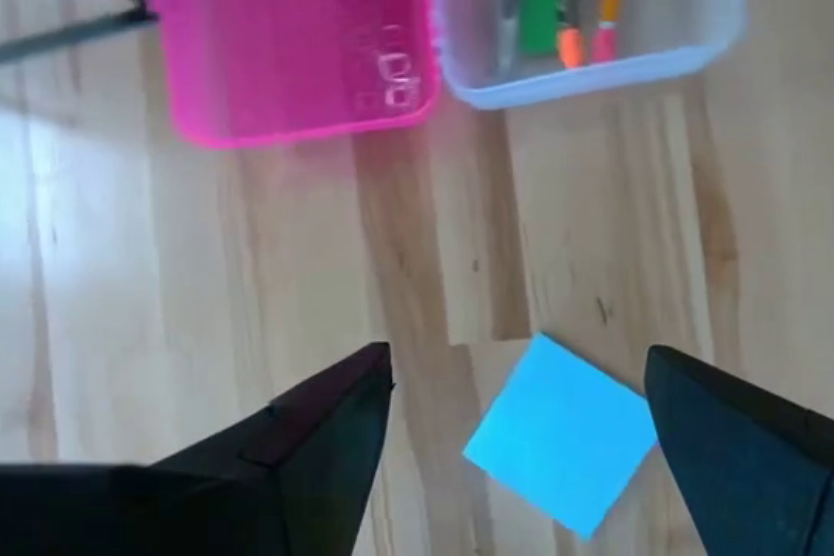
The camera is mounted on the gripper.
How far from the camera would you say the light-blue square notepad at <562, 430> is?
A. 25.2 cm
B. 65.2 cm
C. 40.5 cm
A. 25.2 cm
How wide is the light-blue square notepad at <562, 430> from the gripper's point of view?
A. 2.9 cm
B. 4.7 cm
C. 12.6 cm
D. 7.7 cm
D. 7.7 cm
